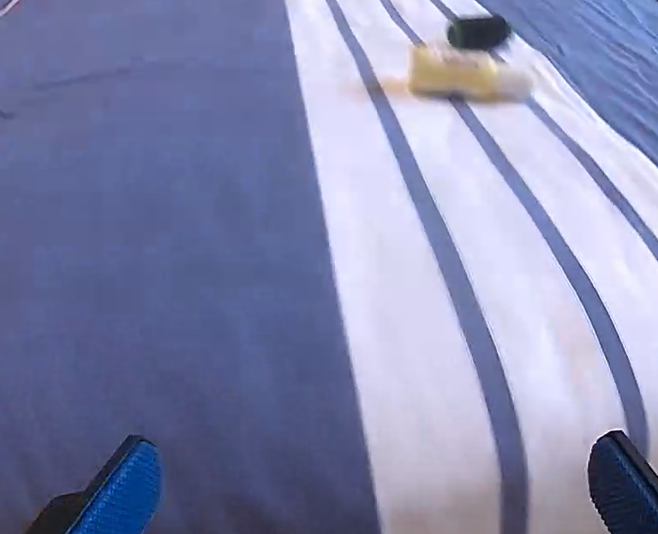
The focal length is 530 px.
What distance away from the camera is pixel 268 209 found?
24.3cm

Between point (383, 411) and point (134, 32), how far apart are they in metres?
0.418

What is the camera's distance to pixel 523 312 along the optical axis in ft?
0.642

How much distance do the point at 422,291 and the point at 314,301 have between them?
0.043 meters

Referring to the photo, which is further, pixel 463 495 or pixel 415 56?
pixel 415 56

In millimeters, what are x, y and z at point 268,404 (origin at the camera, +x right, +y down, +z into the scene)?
(-21, 46, 174)

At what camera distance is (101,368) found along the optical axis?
0.182 m

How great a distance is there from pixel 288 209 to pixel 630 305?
158 mm

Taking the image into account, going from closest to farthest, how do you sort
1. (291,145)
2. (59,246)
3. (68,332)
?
(68,332) < (59,246) < (291,145)

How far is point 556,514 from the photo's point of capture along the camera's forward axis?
0.162 metres

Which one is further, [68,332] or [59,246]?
[59,246]

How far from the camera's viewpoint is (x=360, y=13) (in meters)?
0.457

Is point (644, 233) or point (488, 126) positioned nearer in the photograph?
point (644, 233)

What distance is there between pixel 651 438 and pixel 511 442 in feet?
0.198

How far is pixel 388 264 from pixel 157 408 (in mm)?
108

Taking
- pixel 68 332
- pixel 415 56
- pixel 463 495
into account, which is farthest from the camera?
pixel 415 56

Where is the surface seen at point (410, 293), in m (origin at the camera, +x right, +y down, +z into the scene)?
(0.032, 0.010, 0.205)

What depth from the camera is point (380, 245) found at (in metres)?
0.225

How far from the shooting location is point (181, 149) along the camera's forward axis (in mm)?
280

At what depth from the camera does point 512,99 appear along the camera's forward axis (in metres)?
0.330

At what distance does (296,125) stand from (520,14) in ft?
1.088

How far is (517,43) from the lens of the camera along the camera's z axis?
1.337 ft

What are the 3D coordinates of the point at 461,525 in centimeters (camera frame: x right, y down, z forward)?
(4.3, 8.8, 15.9)
